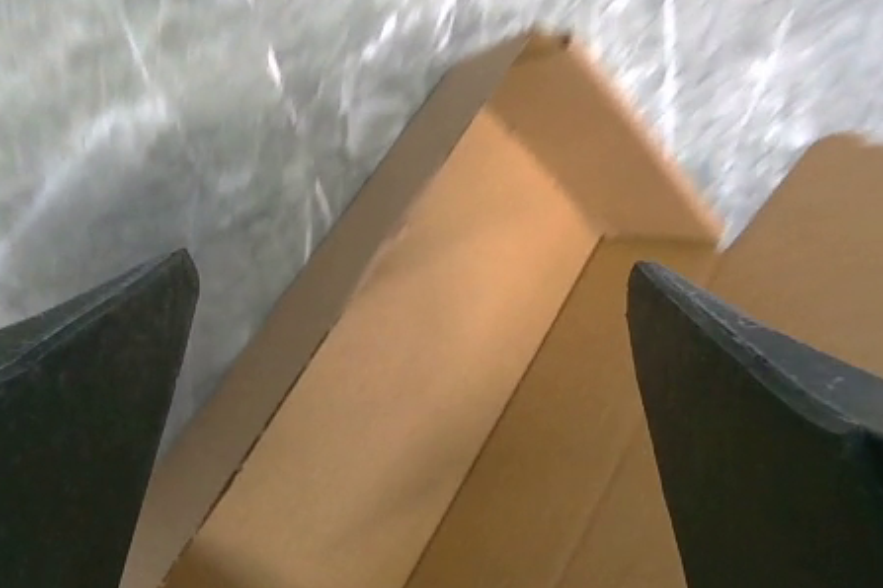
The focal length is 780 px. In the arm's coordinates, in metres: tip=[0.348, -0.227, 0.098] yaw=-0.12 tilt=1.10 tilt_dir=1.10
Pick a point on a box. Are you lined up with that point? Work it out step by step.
Box: pixel (415, 472)
Going straight down, the gripper lands at: (255, 270)
Offset right in the picture ≈ 0.056 m
Offset up in the picture ≈ -0.064 m
Picture right, in the arm's axes = (cos(yaw), sin(yaw)) = (cos(-0.12), sin(-0.12)) = (0.993, -0.120)
Picture up, in the arm's axes = (-sin(yaw), cos(yaw)) = (0.120, 0.993)
Move = offset right × picture right + offset up × picture up = 0.056 × (0.993, -0.120) + (-0.064) × (0.120, 0.993) = (0.048, -0.070) m
New position = tip + move = (0.348, -0.227) + (0.048, -0.070) = (0.396, -0.297) m
Length of the move = √(0.048² + (-0.070)²) = 0.085 m
Lined up (within 0.02 m)? 0.085 ≥ 0.02, so no
